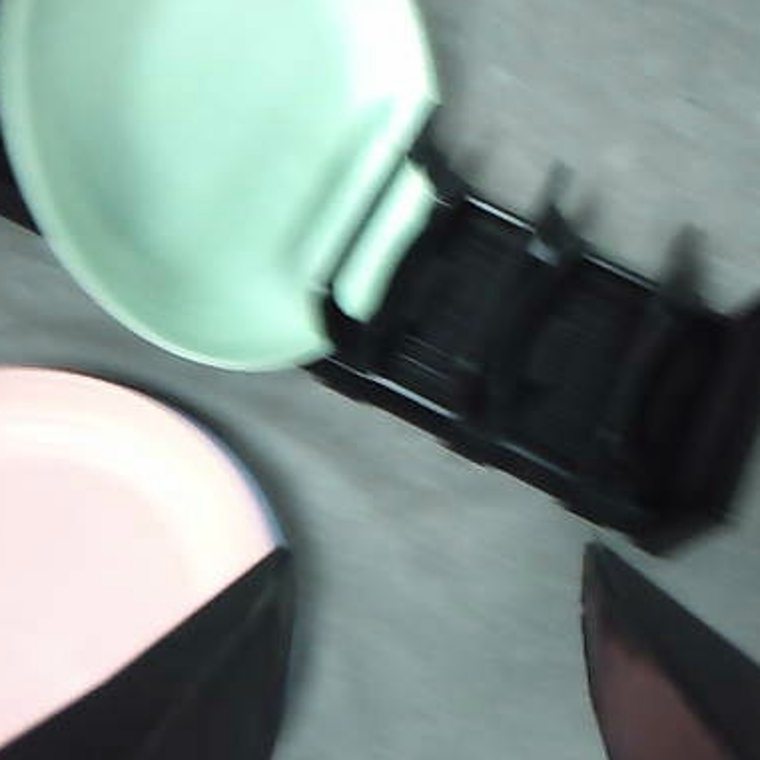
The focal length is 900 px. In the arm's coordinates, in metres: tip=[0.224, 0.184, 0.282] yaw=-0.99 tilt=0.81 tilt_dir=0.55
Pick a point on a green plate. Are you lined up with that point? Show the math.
Green plate: at (214, 72)
Spot straight below the gripper: (408, 710)
Gap right in the picture: about -0.085 m
Gap up in the picture: about 0.229 m
Picture right, in the arm's axes = (cos(yaw), sin(yaw)) = (cos(-0.99), sin(-0.99)) = (0.549, -0.836)
Picture up, in the arm's axes = (-sin(yaw), cos(yaw)) = (0.836, 0.549)
Move = gap right * picture right + gap up * picture up = -0.085 * (0.549, -0.836) + 0.229 * (0.836, 0.549) = (0.145, 0.197) m
Goal = tip + move = (0.224, 0.184) + (0.145, 0.197) = (0.369, 0.381) m
Length of the move = sqrt(0.145^2 + 0.197^2) = 0.245 m
Lined up (within 0.02 m)? 0.245 >= 0.02, so no
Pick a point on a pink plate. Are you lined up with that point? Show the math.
Pink plate: at (2, 531)
Spot straight below the gripper: (408, 710)
Gap right in the picture: about -0.164 m
Gap up in the picture: about 0.062 m
Picture right, in the arm's axes = (cos(yaw), sin(yaw)) = (cos(-0.99), sin(-0.99)) = (0.549, -0.836)
Picture up, in the arm's axes = (-sin(yaw), cos(yaw)) = (0.836, 0.549)
Move = gap right * picture right + gap up * picture up = -0.164 * (0.549, -0.836) + 0.062 * (0.836, 0.549) = (-0.038, 0.171) m
Goal = tip + move = (0.224, 0.184) + (-0.038, 0.171) = (0.186, 0.355) m
Length of the move = sqrt((-0.038)^2 + 0.171^2) = 0.175 m
Lined up (within 0.02 m)? 0.175 >= 0.02, so no
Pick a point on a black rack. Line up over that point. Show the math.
Black rack: at (587, 378)
Spot straight below the gripper: (408, 710)
Gap right in the picture: about 0.077 m
Gap up in the picture: about 0.142 m
Picture right, in the arm's axes = (cos(yaw), sin(yaw)) = (cos(-0.99), sin(-0.99)) = (0.549, -0.836)
Picture up, in the arm's axes = (-sin(yaw), cos(yaw)) = (0.836, 0.549)
Move = gap right * picture right + gap up * picture up = 0.077 * (0.549, -0.836) + 0.142 * (0.836, 0.549) = (0.161, 0.014) m
Goal = tip + move = (0.224, 0.184) + (0.161, 0.014) = (0.385, 0.198) m
Length of the move = sqrt(0.161^2 + 0.014^2) = 0.162 m
Already lined up (within 0.02 m)? 0.162 >= 0.02, so no
